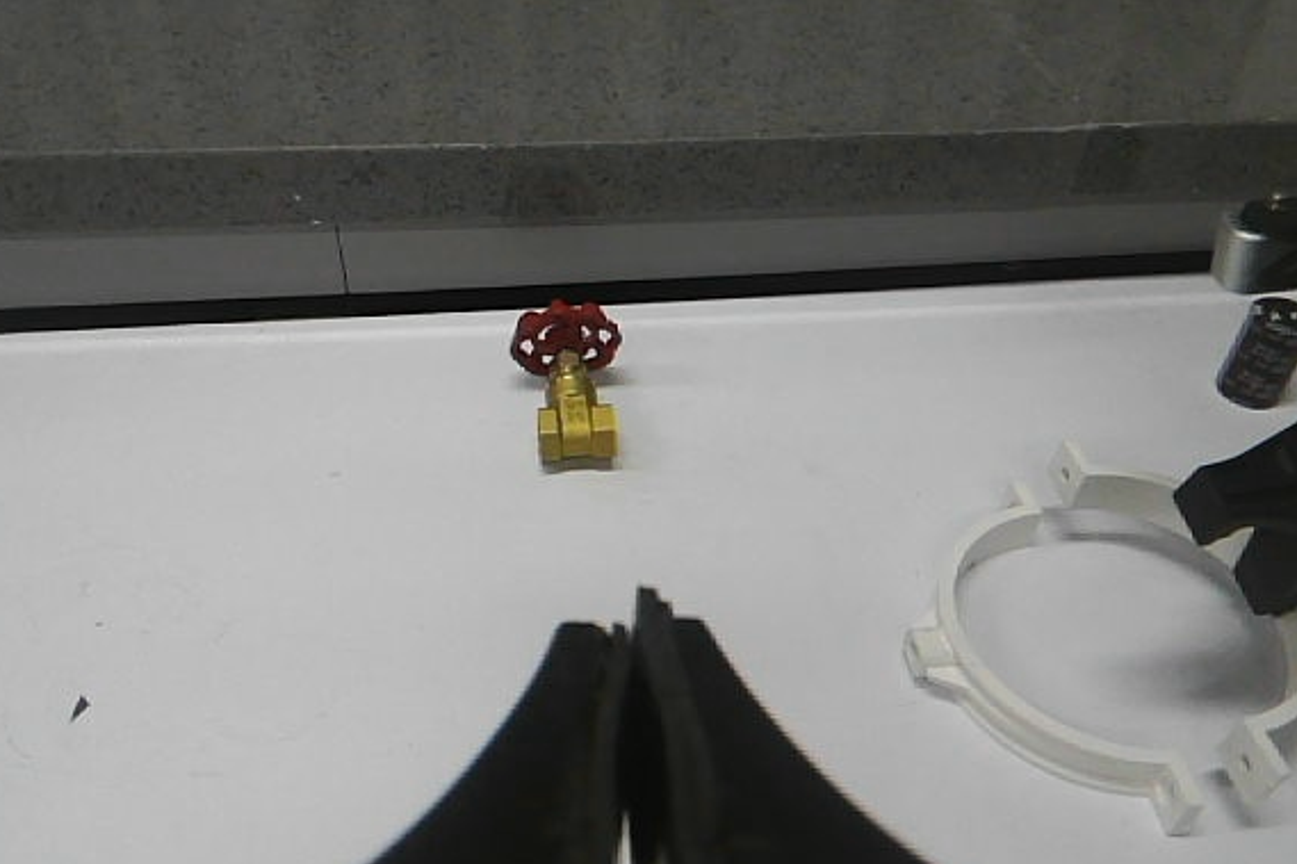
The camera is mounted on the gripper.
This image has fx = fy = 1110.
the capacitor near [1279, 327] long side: 5cm.
